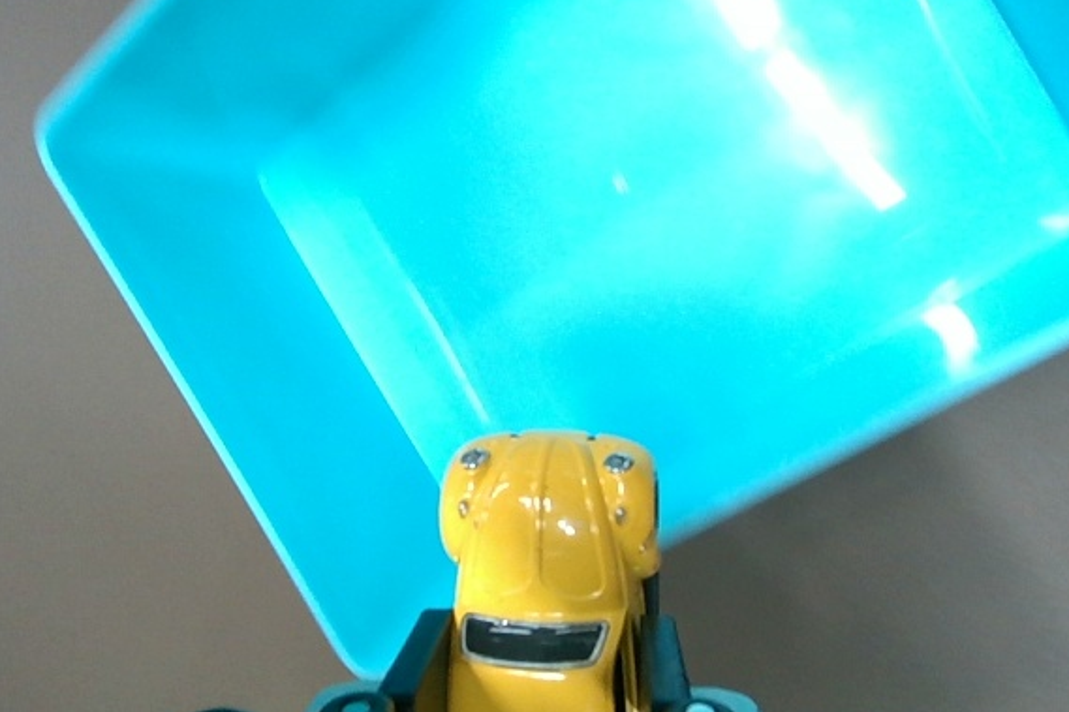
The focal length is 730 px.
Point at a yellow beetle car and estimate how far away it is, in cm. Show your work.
Position in the image: (545, 513)
Opposite edges: (453, 639), (637, 639)
Apparent span = 637 - 453 = 184 px
Real span ≈ 3.7 cm
Distance from the camera = focal length * real span / apparent span = 730 * 3.7 / 184 = 14.7 cm
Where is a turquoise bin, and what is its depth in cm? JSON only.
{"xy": [729, 207], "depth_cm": 29.7}
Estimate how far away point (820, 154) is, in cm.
28.4
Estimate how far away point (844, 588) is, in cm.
31.2
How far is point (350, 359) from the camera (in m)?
0.351
